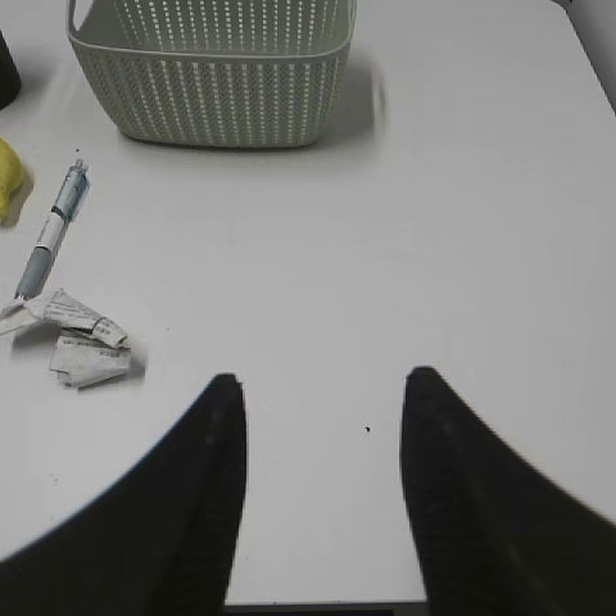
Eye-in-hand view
Operator: left or right of the gripper, the basket located at <216, 66>? Tell me briefly.
Robot: Left, that's it.
Operator: gripper pushed 3.8 in where it points... still short of the waste paper located at <71, 340>? Write 1 for yes and 0 for no.
Robot: 1
Operator: How much should the hand move up or down, in its own frame, to line up with the basket located at <216, 66>? Answer in a sentence.
Robot: Jog 1.2 in up.
Operator: Relative to the hand, does the waste paper located at <71, 340> fall on the left or right? Tell me briefly.
Robot: Confirmed: left.
Operator: how far ahead of the gripper tips is the basket located at <216, 66> along its axis
Tell me briefly.
Robot: 14.0 in from the fingertips.
